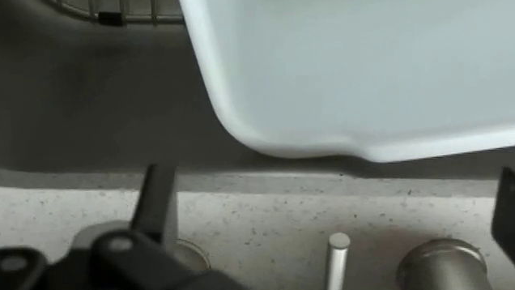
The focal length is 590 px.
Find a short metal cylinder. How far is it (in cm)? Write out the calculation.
Pixel: (442, 269)
Endpoints: (399, 265), (489, 283)
Apparent size = sqrt((489 - 399)^2 + (283 - 265)^2) = 92 px
Physical size: about 5.1 cm
Depth = focal length * physical size / apparent size = 590 * 5.1 / 92 = 32.7 cm
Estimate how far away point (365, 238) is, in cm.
36.1
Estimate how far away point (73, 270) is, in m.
0.12
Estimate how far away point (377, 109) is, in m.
0.37
